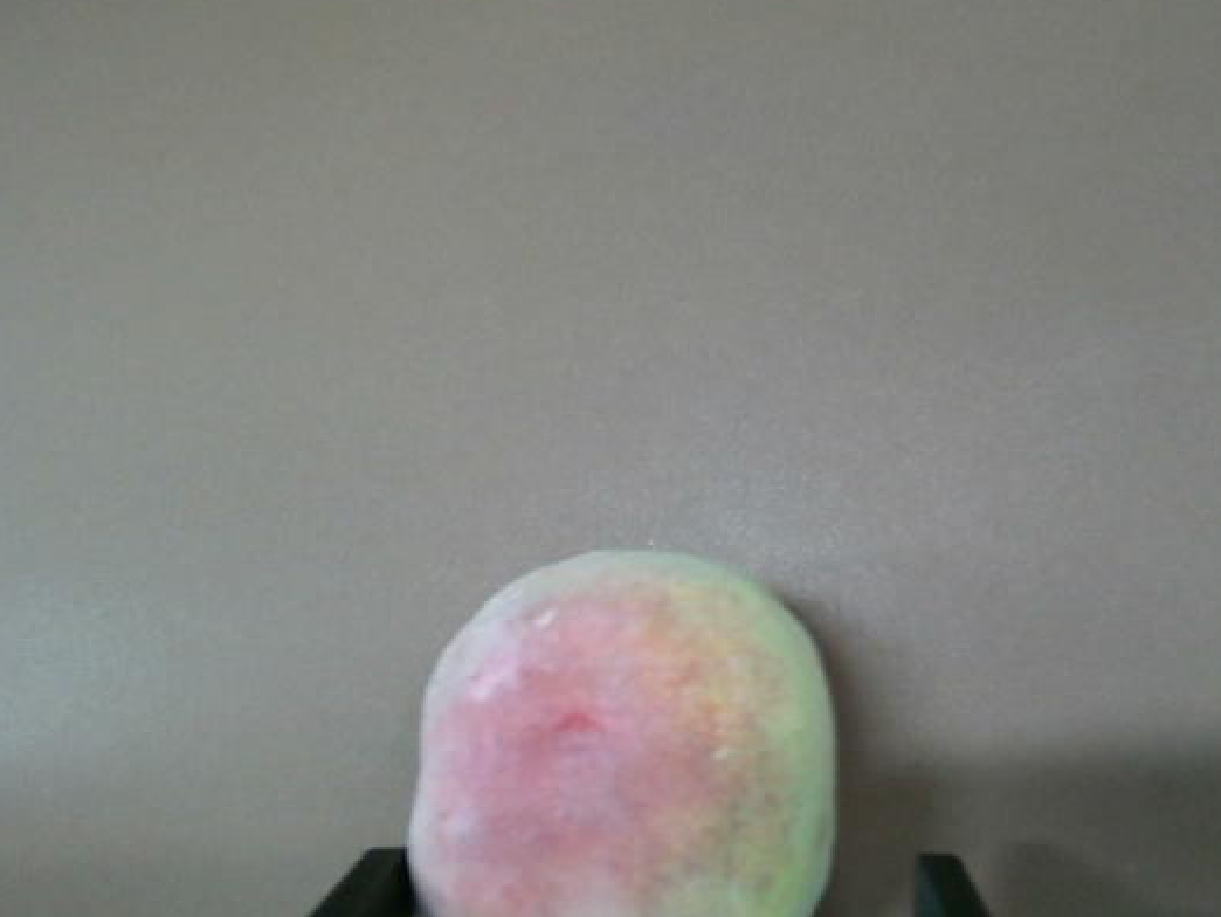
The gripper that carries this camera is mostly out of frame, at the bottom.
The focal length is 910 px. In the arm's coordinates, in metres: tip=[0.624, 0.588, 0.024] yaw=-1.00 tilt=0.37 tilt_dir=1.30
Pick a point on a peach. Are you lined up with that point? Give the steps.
Peach: at (621, 815)
Going straight down, the gripper lands at: (673, 878)
Offset right in the picture ≈ 0.006 m (as if seen from straight overhead; perspective puts the point's pixel left of the landing spot)
Offset up in the picture ≈ 0.016 m
Picture right, in the arm's axes = (cos(yaw), sin(yaw)) = (cos(-1.00), sin(-1.00)) = (0.540, -0.841)
Picture up, in the arm's axes = (-sin(yaw), cos(yaw)) = (0.841, 0.540)
Move = offset right · picture right + offset up · picture up = 0.006 · (0.540, -0.841) + 0.016 · (0.841, 0.540) = (0.017, 0.004) m
Goal = tip + move = (0.624, 0.588) + (0.017, 0.004) = (0.641, 0.592) m
Length of the move = √(0.017² + 0.004²) = 0.017 m
Lined up (within 0.02 m)? 0.017 < 0.02, so yes
